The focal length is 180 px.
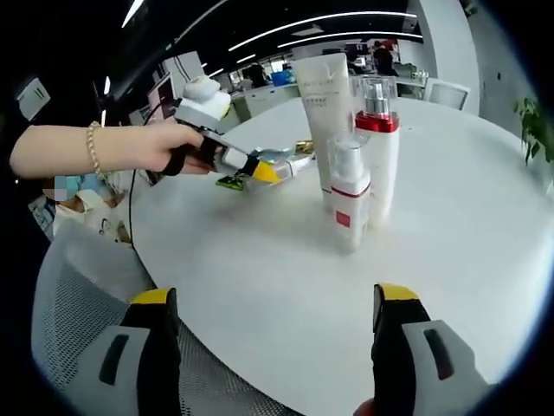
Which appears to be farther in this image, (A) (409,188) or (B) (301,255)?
(A) (409,188)

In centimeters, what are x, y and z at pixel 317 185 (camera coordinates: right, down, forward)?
(7.0, -3.9, 29.2)

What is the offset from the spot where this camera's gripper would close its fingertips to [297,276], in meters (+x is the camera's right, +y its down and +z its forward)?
(0.013, 0.017, 0.056)

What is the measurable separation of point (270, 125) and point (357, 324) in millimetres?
671

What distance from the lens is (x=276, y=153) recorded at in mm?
416

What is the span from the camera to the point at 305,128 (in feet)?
1.70

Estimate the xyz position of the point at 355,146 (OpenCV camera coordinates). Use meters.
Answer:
(0.055, -0.042, 0.112)

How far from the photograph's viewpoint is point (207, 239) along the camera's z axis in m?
0.27

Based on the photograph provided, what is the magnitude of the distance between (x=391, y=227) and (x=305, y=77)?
0.634ft

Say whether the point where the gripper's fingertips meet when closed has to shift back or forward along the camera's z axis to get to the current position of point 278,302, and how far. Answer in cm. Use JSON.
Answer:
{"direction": "forward", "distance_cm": 4.0}

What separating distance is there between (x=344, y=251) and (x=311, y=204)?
0.301ft

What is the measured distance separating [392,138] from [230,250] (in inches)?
8.96

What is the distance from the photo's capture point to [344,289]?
15.8cm

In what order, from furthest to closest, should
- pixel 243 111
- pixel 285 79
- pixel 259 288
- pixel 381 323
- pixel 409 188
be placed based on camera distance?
1. pixel 243 111
2. pixel 285 79
3. pixel 409 188
4. pixel 259 288
5. pixel 381 323

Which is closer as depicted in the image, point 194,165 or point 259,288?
point 259,288

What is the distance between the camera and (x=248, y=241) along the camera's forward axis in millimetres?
241

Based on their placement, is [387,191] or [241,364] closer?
[241,364]

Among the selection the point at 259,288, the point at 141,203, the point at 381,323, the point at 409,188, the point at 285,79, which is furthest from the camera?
the point at 285,79

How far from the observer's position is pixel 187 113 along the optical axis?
0.20 m

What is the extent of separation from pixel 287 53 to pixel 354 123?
579.2cm

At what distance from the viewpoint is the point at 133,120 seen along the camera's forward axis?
3287 millimetres

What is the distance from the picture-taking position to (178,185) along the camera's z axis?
0.46 metres

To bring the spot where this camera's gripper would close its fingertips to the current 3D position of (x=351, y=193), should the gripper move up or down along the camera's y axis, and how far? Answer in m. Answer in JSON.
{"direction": "up", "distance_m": 0.067}

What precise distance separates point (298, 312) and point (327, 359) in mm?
56

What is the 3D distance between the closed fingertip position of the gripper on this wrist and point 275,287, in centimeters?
6.1

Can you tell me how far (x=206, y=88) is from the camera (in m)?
0.19

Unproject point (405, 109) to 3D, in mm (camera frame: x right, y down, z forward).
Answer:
(516, -390, 504)
